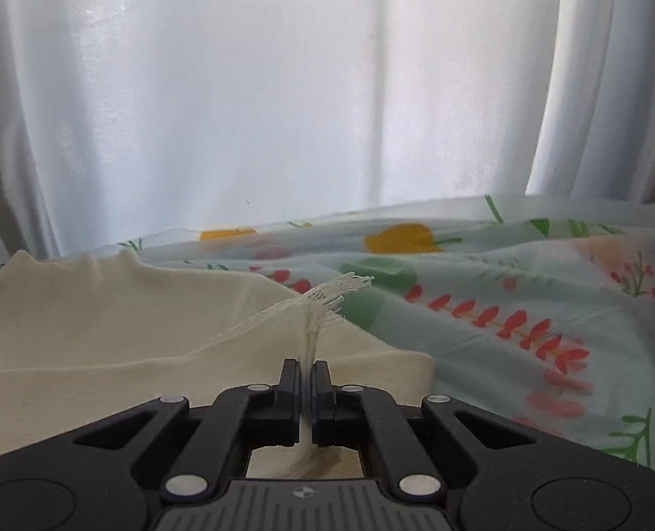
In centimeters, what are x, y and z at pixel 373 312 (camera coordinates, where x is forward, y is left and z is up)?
(24.5, -2.9, -2.9)

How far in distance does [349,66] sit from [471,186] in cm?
17.8

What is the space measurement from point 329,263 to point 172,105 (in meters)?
0.189

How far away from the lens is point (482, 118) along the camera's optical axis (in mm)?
345

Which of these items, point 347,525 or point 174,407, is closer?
point 347,525

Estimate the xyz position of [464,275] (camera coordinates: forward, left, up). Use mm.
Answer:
(267, -96, -7)

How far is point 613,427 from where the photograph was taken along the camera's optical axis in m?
0.161

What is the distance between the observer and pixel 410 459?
0.209 ft

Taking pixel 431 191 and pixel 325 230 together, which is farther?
pixel 431 191

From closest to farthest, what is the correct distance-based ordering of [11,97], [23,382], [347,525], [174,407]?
[347,525], [174,407], [23,382], [11,97]

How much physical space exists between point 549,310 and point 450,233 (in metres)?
0.132

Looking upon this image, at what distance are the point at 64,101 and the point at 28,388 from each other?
0.794 feet

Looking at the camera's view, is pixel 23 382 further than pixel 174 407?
Yes

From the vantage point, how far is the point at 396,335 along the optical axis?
0.233 meters

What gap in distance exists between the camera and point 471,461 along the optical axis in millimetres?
62

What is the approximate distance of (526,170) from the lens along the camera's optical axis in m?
0.383

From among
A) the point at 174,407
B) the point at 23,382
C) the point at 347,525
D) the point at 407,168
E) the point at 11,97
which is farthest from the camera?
the point at 407,168

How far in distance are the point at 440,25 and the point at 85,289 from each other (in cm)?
36.0

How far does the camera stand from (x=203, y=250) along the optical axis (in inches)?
13.14

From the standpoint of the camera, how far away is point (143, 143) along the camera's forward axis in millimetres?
313

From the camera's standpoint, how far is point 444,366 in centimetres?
21.5

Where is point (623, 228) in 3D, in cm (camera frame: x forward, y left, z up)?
(31.9, -30.1, 4.0)

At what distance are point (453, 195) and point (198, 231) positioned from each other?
0.263 m
